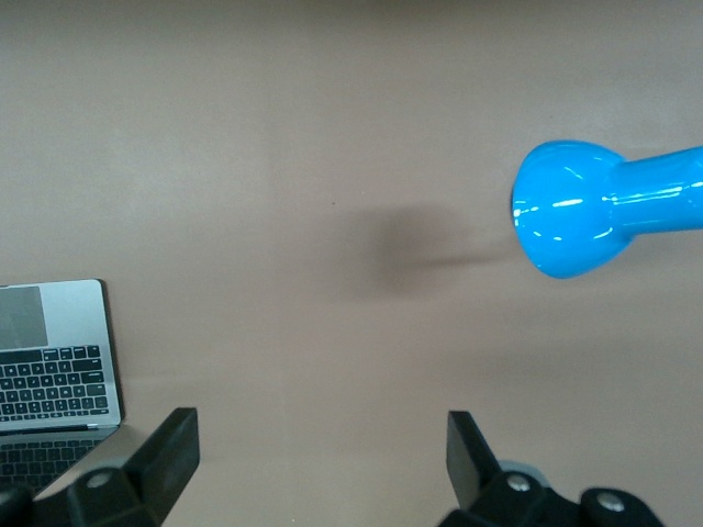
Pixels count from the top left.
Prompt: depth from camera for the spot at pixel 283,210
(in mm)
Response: That's 574 millimeters.

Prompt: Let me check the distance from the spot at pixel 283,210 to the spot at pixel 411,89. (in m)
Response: roughly 0.232 meters

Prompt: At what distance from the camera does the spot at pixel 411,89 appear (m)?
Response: It's about 0.557 meters away.

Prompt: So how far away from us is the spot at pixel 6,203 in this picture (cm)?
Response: 57.4 centimeters or so.

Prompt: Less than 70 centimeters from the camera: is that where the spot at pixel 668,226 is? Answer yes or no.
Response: Yes.

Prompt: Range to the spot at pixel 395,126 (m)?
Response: Around 0.563 meters.

